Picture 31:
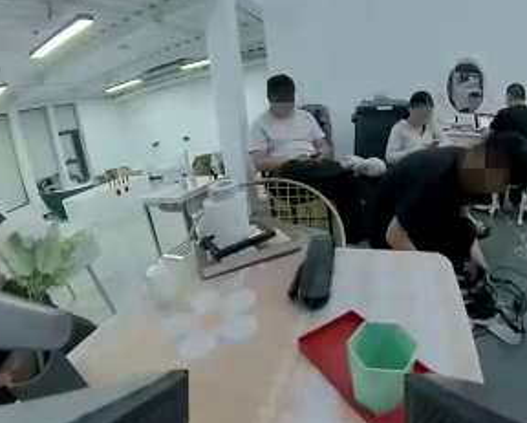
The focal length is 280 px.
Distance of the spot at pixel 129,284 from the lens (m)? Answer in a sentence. It's 2.32 metres away.
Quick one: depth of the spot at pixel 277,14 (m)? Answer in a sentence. I'd estimate 2.89 metres.
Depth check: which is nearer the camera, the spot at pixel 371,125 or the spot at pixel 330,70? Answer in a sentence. It looks like the spot at pixel 371,125 is nearer.
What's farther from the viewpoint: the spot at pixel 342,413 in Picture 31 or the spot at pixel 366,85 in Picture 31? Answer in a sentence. The spot at pixel 366,85 in Picture 31 is the farther one.
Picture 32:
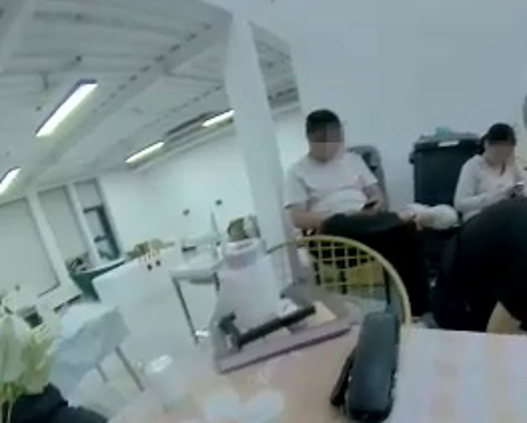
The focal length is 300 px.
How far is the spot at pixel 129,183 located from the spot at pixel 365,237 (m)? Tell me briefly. ~5.22 metres
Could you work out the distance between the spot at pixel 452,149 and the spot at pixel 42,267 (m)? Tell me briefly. Just about 5.76 metres.
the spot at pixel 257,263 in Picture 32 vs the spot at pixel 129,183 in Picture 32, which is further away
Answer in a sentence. My answer is the spot at pixel 129,183 in Picture 32.
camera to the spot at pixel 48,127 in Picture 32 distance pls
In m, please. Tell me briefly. About 2.96 metres.
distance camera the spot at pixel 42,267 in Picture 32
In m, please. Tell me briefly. Depth: 4.51 metres.
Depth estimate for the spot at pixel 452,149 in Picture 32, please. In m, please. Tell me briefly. Somewhere near 2.16 metres.
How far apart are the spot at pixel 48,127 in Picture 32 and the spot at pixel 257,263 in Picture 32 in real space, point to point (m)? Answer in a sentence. It's about 3.47 metres.
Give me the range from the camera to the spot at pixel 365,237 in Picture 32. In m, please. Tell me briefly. Roughly 1.35 metres from the viewpoint.
